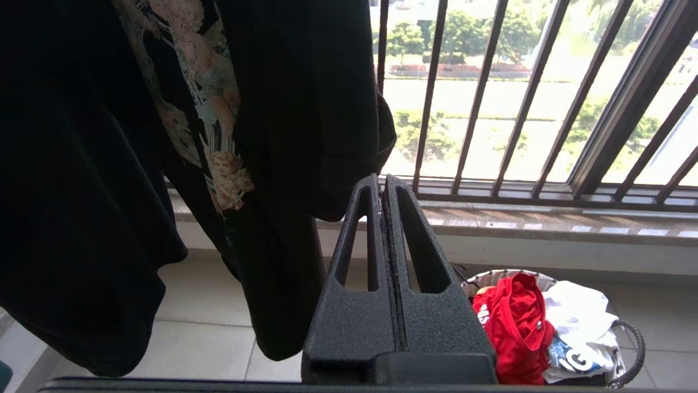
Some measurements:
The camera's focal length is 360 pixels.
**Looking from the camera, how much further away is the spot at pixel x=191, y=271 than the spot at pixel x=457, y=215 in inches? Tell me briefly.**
Close to 8.6 inches.

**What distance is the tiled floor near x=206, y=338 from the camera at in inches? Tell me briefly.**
I'd say 47.8 inches.

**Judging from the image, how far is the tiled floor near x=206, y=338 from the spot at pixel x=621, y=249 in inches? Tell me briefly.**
roughly 55.6 inches

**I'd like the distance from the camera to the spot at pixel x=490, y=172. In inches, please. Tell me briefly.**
I'd say 46.1 inches.

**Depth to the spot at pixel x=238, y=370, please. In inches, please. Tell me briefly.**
It's roughly 44.5 inches from the lens.

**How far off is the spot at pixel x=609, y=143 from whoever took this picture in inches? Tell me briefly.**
I'd estimate 40.5 inches.

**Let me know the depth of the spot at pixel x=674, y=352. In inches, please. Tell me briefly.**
Roughly 43.8 inches from the viewpoint.

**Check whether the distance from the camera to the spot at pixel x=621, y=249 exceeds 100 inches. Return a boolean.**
False

